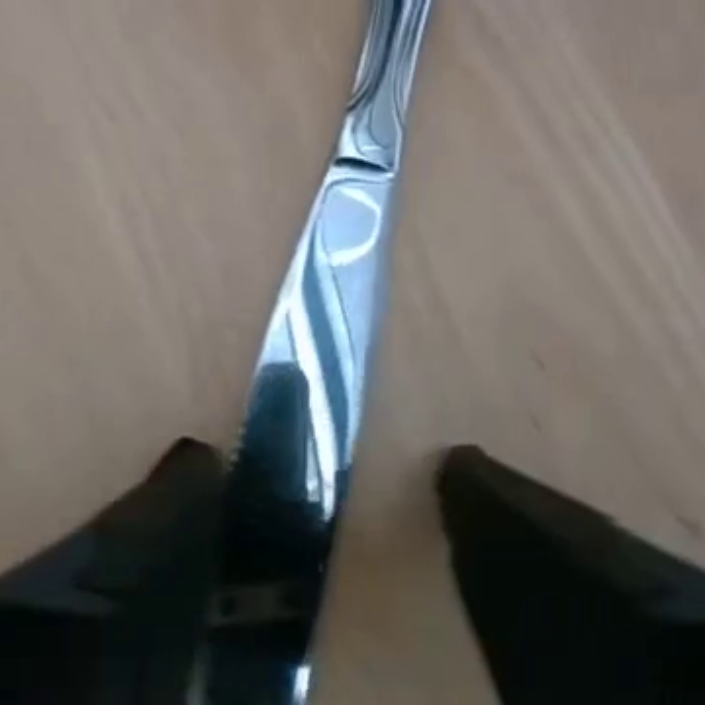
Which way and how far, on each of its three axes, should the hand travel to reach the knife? left 0.7 cm, up 1.8 cm, back 2.0 cm
